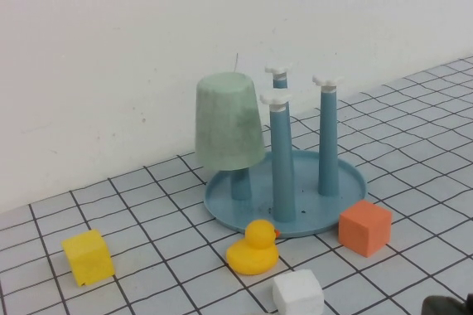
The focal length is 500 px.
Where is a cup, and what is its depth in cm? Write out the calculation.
Pixel: (228, 120)
Endpoints: (223, 73), (232, 170)
Size in pixels = sqrt((232 - 223)^2 + (170 - 73)^2) = 97 px
Physical size: about 10.5 cm
Distance from the camera = focal length * physical size / size in pixels = 500 * 10.5 / 97 = 54.1 cm
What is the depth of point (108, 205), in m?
0.623
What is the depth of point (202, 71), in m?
0.709
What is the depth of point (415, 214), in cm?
55.6
